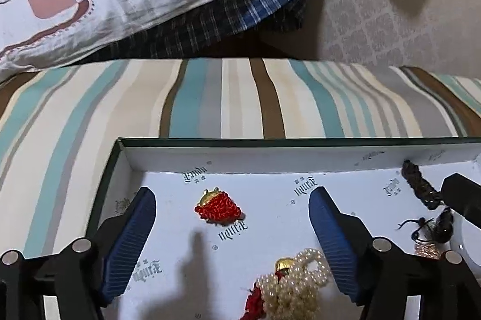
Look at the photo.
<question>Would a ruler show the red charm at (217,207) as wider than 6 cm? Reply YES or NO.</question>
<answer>NO</answer>
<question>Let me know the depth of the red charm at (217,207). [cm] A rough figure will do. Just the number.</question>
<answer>16</answer>
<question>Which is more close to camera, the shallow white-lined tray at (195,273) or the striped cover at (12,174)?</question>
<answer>shallow white-lined tray</answer>
